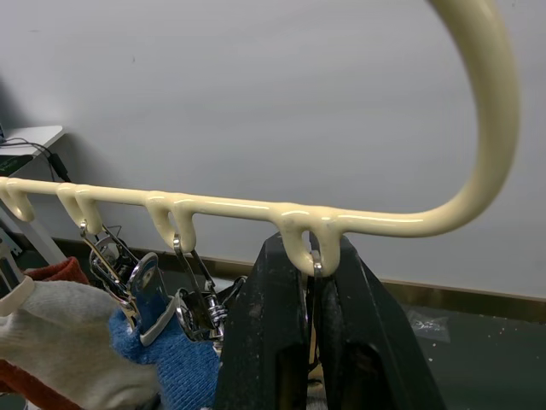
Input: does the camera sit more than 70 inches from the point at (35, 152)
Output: nope
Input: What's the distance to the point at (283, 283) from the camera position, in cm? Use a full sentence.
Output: The distance between the lens and the point at (283, 283) is 6.9 centimetres.
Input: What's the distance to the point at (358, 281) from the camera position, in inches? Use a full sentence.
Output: The distance from the camera to the point at (358, 281) is 2.7 inches.
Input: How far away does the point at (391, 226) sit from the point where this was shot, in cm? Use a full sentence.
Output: In camera coordinates, the point at (391, 226) has a depth of 6.6 centimetres.
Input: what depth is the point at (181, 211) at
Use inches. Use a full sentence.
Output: The distance from the camera to the point at (181, 211) is 3.2 inches.
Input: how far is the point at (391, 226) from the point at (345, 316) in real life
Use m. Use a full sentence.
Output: Between the point at (345, 316) and the point at (391, 226), the distance is 0.019 metres.
